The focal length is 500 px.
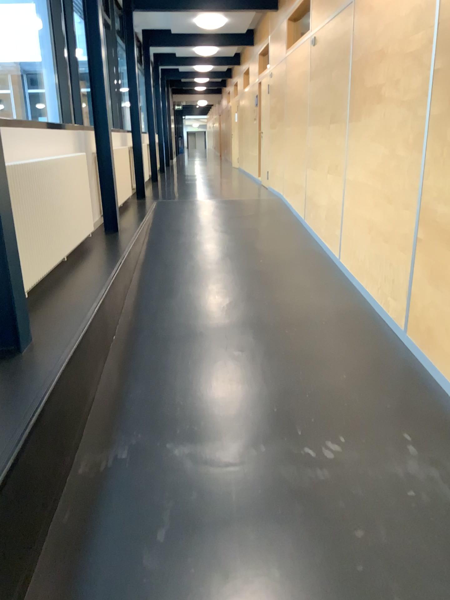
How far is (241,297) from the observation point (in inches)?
165

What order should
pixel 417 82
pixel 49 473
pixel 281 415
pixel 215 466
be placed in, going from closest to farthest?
pixel 49 473
pixel 215 466
pixel 281 415
pixel 417 82

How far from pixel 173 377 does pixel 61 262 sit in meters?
1.49

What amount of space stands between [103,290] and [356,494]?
80.2 inches

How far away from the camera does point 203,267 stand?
490 cm

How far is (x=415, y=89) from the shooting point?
309 cm

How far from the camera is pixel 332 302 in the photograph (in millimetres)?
4055

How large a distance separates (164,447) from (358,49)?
352cm

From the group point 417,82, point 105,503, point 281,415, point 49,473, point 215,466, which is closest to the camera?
point 49,473

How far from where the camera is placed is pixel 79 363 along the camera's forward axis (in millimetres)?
2520

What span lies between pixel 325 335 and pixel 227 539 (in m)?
1.91

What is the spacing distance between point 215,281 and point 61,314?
1.91 meters

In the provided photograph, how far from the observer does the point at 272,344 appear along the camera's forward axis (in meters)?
3.43

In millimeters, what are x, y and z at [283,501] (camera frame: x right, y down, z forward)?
(248, 867, 2066)

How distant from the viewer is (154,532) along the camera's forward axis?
1.92 m

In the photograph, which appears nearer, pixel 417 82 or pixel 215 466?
pixel 215 466

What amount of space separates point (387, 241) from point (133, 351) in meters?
2.00

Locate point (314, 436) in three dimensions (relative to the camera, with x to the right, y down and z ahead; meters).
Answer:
(0.46, 0.72, 2.51)

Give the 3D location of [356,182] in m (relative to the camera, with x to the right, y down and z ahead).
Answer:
(1.14, -0.95, 4.28)

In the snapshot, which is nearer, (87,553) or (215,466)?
(87,553)

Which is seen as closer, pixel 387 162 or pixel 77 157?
pixel 387 162

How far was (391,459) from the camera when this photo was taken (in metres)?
2.33

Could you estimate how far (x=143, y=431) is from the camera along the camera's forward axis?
2566mm
